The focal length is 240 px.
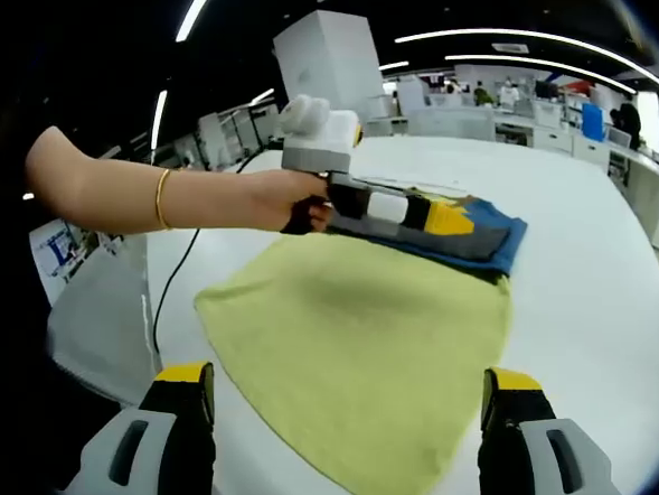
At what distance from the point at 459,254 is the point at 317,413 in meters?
0.23

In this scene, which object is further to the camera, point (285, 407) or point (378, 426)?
point (285, 407)

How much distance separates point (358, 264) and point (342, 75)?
10.207 ft

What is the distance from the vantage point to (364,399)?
15.3cm

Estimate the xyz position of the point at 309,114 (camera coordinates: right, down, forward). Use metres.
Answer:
(-0.019, -0.114, 0.181)

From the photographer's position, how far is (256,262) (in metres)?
0.36

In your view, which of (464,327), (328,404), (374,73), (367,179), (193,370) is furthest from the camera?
(374,73)

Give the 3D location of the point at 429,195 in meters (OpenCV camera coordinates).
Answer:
(0.189, -0.101, 0.418)

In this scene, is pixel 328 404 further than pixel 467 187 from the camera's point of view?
No

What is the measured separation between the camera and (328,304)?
0.25 metres

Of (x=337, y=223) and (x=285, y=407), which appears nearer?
(x=285, y=407)

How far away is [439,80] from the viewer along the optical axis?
3.72 metres

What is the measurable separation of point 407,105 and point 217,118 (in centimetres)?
482.3

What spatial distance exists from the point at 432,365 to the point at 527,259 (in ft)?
0.62

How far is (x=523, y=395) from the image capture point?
0.05 m

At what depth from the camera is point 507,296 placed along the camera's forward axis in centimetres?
18.5

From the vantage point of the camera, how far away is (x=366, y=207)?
0.654 feet

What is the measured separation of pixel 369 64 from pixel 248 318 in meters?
3.72

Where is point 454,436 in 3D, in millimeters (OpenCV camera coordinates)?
(84, 128, 106)

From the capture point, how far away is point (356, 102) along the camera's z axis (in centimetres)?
270.8

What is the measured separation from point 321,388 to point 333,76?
316.5 centimetres

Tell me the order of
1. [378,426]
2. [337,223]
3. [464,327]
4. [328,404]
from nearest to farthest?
[378,426] → [328,404] → [464,327] → [337,223]

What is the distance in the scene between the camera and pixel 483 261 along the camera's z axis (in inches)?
8.95
